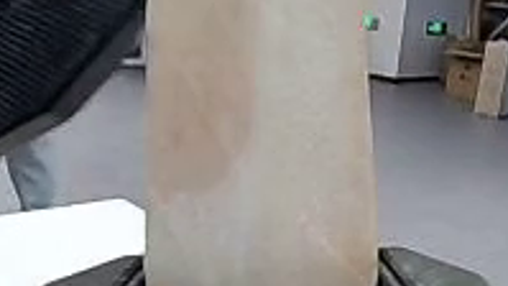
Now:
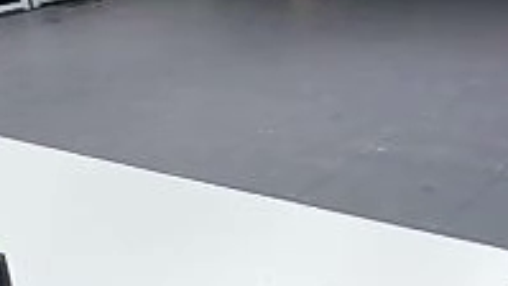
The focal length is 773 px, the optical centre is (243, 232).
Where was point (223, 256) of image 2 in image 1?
out of view
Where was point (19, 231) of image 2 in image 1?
out of view
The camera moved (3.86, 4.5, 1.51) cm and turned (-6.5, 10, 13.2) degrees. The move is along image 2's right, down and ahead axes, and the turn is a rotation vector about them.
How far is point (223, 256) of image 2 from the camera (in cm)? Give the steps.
Match in image 1: out of view, so can't triangulate
Depth: about 53.5 cm
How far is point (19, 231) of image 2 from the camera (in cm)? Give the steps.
Match in image 1: out of view, so can't triangulate
Depth: about 60.9 cm
